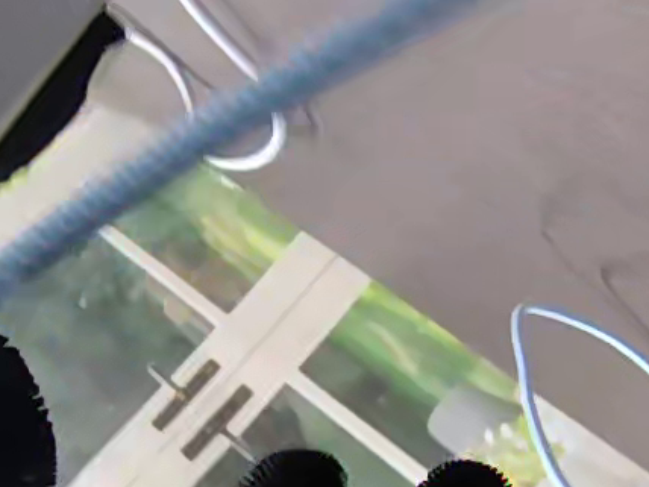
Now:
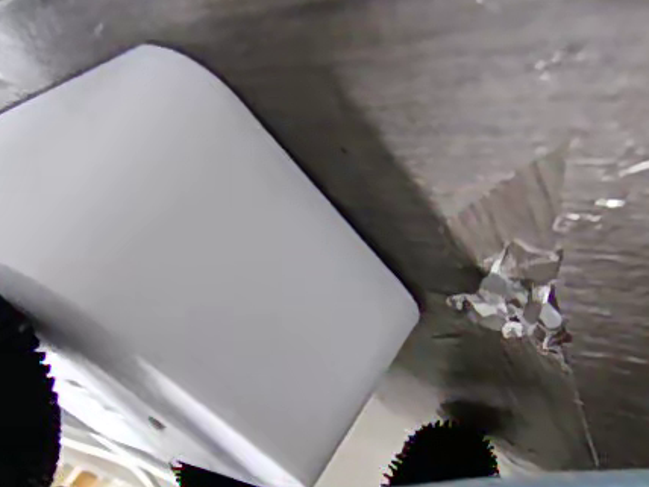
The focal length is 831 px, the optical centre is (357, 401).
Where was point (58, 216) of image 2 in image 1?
out of view
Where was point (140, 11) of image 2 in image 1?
out of view
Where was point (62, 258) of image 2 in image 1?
out of view
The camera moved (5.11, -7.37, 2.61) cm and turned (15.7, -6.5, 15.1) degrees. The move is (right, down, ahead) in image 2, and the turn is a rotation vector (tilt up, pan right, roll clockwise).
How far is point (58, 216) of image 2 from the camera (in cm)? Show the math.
Same point in image 1: out of view, so can't triangulate
Depth by eye ≈ 8.2 cm
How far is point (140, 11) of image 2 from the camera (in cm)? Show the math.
Same point in image 1: out of view, so can't triangulate
Depth by eye ≈ 8.1 cm
